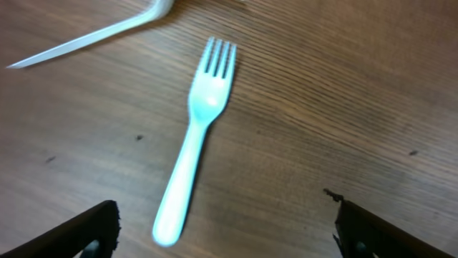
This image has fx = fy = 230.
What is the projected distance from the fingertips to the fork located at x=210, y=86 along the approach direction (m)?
Approx. 0.087 m.

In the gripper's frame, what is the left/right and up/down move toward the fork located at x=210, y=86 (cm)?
Go 1.2 cm to the left and 2.8 cm up.

